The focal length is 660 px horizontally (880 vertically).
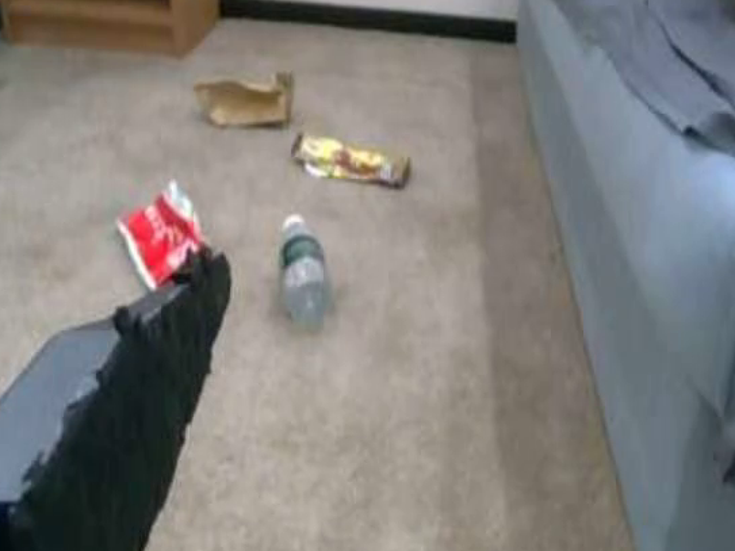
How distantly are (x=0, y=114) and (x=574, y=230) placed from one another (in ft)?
3.45

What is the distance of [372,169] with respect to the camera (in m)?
1.14

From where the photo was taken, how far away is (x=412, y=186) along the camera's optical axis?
1125 mm

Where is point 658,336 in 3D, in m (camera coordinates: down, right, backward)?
(0.038, 0.239, -0.515)

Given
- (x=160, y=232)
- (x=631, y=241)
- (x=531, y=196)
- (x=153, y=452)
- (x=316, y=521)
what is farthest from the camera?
(x=531, y=196)

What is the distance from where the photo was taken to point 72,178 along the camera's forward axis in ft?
3.65

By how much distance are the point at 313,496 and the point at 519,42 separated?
1.28 m

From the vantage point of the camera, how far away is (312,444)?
2.231ft

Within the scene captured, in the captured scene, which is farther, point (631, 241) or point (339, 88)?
point (339, 88)

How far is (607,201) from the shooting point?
0.61 m

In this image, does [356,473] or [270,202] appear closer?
[356,473]

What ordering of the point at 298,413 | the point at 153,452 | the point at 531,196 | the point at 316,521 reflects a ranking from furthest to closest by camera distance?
1. the point at 531,196
2. the point at 298,413
3. the point at 316,521
4. the point at 153,452

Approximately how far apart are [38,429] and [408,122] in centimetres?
129.6

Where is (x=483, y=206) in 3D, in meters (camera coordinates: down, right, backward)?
(-0.086, 0.196, -1.081)

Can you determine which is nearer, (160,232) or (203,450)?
(203,450)

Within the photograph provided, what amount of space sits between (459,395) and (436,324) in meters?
0.12

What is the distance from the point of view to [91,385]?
0.278 ft

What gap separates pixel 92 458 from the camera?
0.08 metres

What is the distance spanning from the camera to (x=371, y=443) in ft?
2.23

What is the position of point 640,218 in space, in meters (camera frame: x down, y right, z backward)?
(-0.034, 0.216, -0.496)

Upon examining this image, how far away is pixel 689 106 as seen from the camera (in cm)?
46.4

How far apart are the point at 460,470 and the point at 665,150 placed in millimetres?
314

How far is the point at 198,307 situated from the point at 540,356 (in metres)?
0.72
